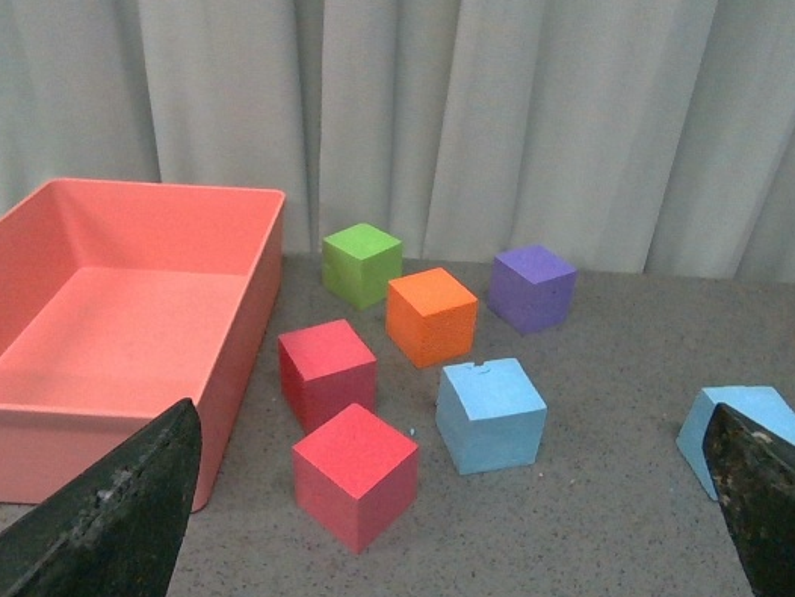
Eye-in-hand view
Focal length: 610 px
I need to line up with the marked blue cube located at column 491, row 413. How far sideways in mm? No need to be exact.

60 millimeters right

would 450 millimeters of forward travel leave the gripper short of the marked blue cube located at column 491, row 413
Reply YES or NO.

NO

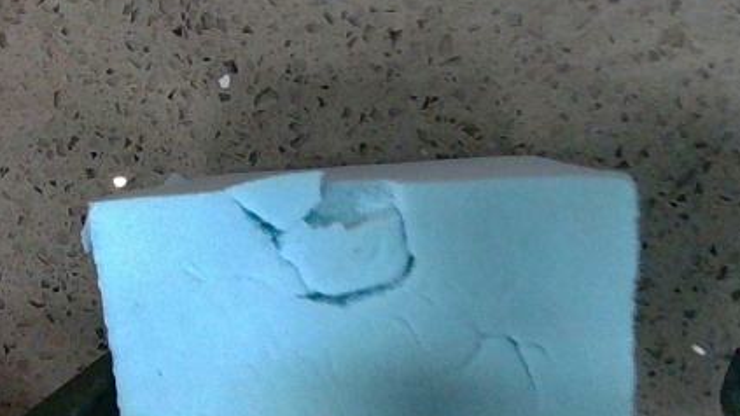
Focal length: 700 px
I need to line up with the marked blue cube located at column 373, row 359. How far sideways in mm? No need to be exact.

9 millimeters left

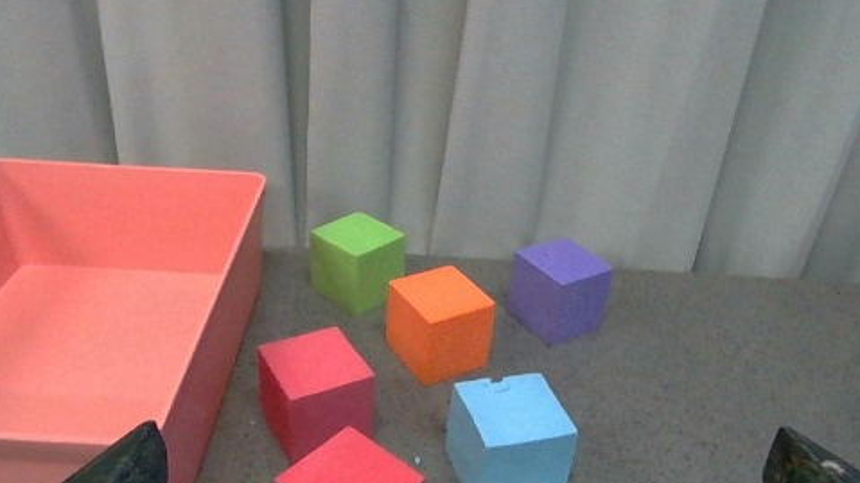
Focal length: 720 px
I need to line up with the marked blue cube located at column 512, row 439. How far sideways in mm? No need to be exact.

59 millimeters right

